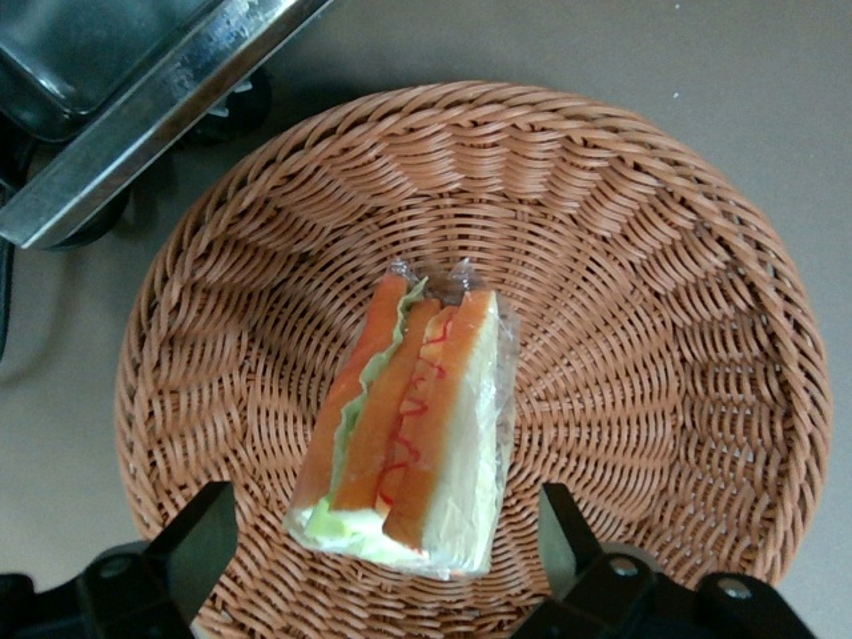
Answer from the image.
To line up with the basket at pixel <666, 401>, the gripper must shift right.
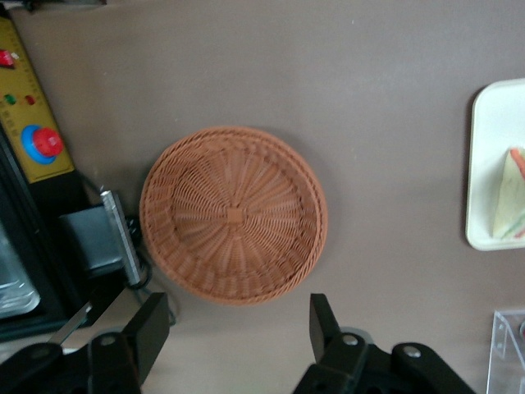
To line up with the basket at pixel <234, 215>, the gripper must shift left.
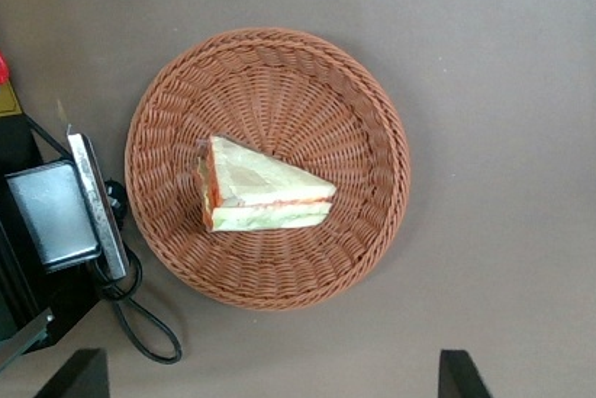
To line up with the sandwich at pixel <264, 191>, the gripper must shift left.
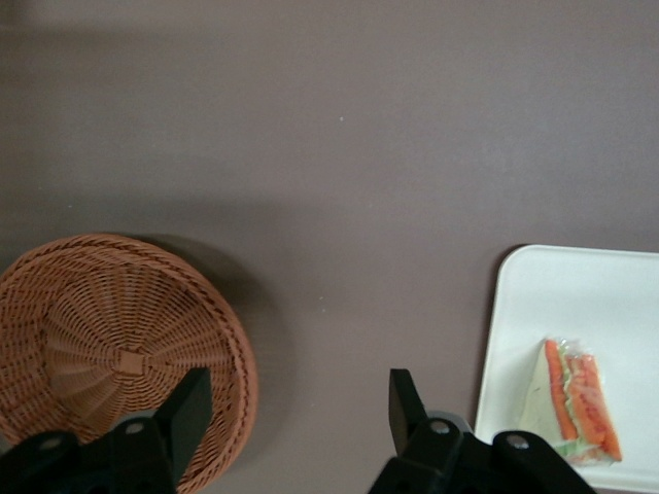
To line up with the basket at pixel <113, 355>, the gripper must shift left.
